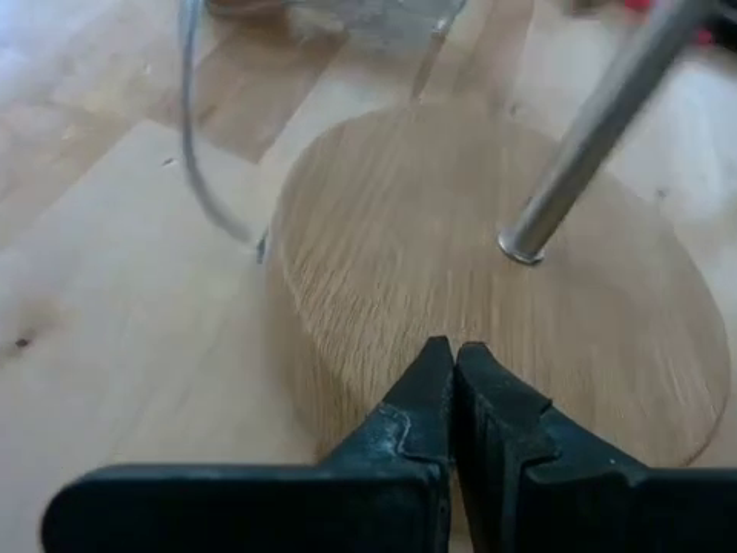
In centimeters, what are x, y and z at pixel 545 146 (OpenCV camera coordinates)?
(6.9, -5.0, 18.8)

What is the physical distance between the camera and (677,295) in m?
0.159

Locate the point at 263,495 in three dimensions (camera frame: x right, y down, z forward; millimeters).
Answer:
(-7, 15, 34)

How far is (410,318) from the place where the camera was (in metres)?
0.136

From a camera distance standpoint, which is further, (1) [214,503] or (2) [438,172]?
(2) [438,172]

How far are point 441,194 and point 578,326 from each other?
0.198 feet

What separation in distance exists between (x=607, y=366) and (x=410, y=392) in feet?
0.284

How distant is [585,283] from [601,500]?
0.127 m

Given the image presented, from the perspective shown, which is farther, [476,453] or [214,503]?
[476,453]

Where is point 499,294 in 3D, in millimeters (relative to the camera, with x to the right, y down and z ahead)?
(39, 5, 145)

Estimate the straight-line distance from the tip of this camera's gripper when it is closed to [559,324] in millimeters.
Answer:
52

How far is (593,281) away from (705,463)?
2.55 inches

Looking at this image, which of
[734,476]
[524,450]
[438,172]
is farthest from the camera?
[438,172]

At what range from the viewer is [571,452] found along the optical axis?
58mm

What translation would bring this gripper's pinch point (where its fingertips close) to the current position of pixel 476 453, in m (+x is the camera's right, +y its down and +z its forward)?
(-0.002, 0.008, -0.031)

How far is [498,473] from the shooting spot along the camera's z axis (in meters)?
0.066

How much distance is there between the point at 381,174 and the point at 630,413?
0.339 feet

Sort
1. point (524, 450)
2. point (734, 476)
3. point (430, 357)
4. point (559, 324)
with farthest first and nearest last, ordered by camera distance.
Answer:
point (559, 324) → point (430, 357) → point (524, 450) → point (734, 476)

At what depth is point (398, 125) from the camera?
0.177m

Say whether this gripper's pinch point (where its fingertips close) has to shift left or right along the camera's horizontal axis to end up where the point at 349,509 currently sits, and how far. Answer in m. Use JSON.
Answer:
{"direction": "left", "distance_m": 0.020}

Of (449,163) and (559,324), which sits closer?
(559,324)

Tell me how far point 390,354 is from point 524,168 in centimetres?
9.3

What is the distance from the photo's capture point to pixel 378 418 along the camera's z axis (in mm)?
70

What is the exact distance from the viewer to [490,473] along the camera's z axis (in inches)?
2.75

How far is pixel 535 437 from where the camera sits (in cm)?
6.2

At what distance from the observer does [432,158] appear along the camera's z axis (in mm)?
172

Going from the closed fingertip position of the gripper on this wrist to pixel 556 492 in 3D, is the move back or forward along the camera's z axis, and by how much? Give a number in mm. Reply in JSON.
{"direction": "back", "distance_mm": 60}
